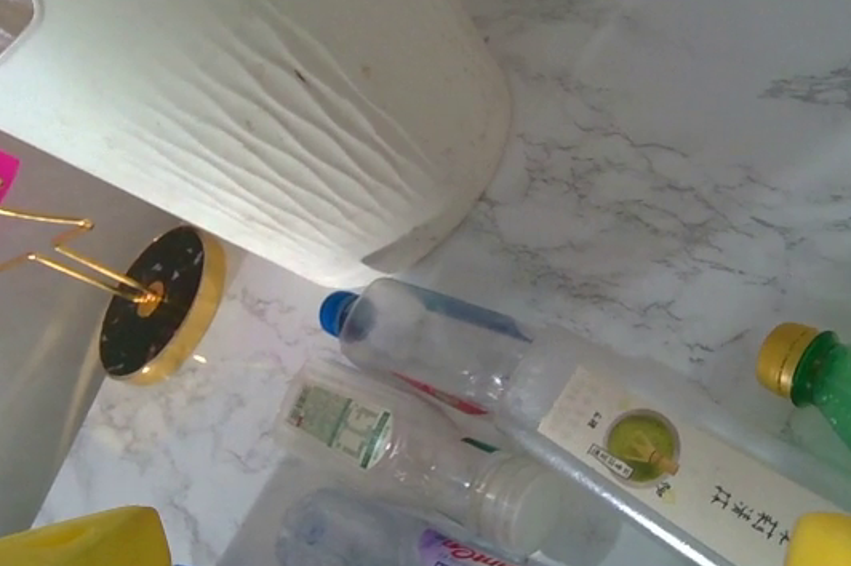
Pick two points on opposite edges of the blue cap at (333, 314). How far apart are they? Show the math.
Real size ≈ 2.7 cm
Opposite edges: (325, 330), (345, 292)
Apparent size = √((345 − 325)² + (330 − 292)²) = 43 px
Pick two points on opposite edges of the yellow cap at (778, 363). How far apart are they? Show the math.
Real size ≈ 2.8 cm
Opposite edges: (767, 388), (798, 323)
Apparent size = √((798 − 767)² + (388 − 323)²) = 72 px
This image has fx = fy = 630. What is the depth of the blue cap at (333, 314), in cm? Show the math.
Depth = focal length × real size ÷ apparent size = 630 × 2.7 ÷ 43 = 39.6 cm
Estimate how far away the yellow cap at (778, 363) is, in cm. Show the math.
Depth = focal length × real size ÷ apparent size = 630 × 2.8 ÷ 72 = 24.5 cm
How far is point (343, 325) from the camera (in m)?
0.381
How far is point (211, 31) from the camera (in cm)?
26.7
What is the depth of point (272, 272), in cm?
51.7
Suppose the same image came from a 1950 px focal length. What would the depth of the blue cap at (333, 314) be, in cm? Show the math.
Depth = focal length × real size ÷ apparent size = 1950 × 2.7 ÷ 43 = 122.4 cm
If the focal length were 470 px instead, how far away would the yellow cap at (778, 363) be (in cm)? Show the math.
Depth = focal length × real size ÷ apparent size = 470 × 2.8 ÷ 72 = 18.3 cm
